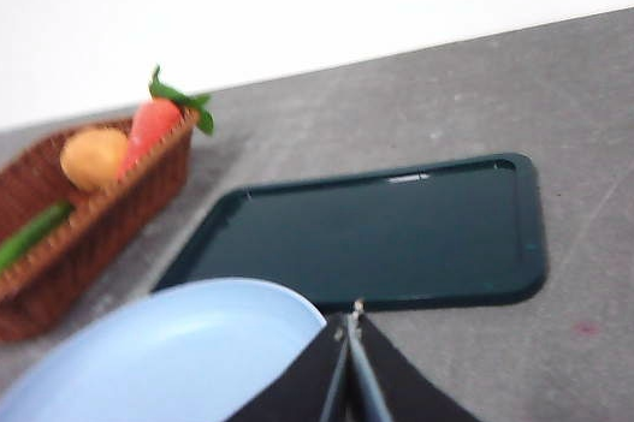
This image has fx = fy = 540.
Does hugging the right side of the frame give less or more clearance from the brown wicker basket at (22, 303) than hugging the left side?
more
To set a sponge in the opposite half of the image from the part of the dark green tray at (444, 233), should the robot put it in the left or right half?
left
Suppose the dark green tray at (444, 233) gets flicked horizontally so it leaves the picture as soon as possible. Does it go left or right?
right
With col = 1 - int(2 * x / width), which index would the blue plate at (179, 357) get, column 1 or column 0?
column 1
